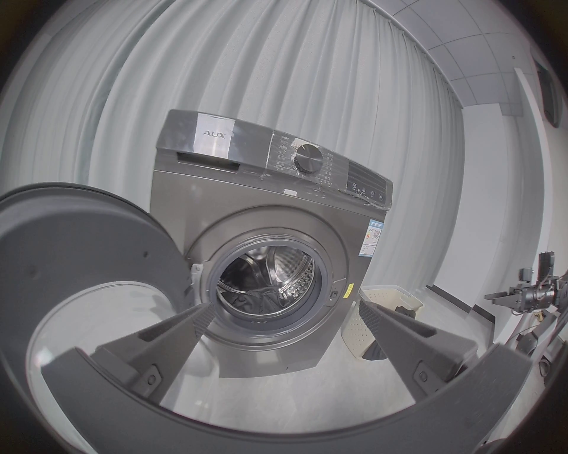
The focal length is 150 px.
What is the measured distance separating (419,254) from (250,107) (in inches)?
76.05

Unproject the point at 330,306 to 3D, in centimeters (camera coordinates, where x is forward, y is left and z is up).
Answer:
(44.7, -14.9, -25.5)

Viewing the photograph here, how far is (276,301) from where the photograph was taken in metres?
0.535

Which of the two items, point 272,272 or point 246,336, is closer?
point 246,336

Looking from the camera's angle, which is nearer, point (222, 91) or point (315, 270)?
point (315, 270)

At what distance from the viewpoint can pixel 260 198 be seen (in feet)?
0.980

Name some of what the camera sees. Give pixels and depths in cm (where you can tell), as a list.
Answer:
- white wall [491, 194]
- drum [266, 283]: 68.5 cm

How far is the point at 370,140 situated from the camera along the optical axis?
77.2 centimetres

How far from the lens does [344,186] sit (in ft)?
1.098

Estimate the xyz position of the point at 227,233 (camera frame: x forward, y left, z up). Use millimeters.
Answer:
(309, 116, -14)

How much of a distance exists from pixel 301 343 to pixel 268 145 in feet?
1.991

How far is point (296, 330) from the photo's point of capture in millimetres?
436

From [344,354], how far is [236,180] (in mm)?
966

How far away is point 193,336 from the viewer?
69mm

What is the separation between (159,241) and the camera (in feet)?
0.546

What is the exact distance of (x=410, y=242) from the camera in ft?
3.750

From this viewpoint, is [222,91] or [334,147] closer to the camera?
[222,91]

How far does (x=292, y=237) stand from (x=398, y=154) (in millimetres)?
1107
